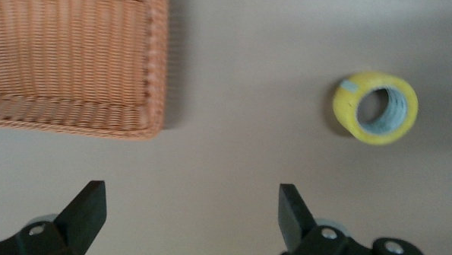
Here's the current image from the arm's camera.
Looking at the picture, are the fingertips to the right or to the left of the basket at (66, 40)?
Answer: Right
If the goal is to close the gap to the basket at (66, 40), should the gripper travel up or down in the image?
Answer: Up
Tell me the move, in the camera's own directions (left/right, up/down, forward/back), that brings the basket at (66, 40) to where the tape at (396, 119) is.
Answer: 53.2 centimetres to the right, 12.6 centimetres down, 1.3 centimetres back
